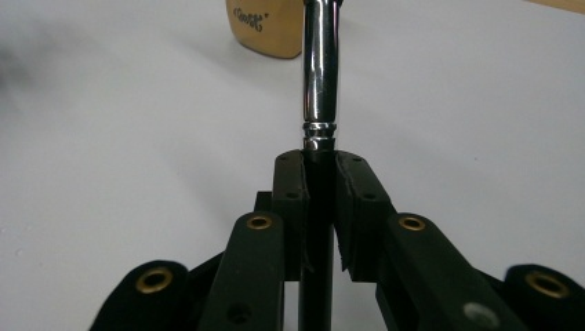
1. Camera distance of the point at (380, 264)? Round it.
0.07 meters
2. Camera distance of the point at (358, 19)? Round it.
0.29 meters
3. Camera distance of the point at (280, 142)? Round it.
0.20 meters
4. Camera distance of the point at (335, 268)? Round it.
0.14 meters
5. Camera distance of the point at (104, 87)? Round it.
0.25 meters
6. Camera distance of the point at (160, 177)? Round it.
0.19 meters
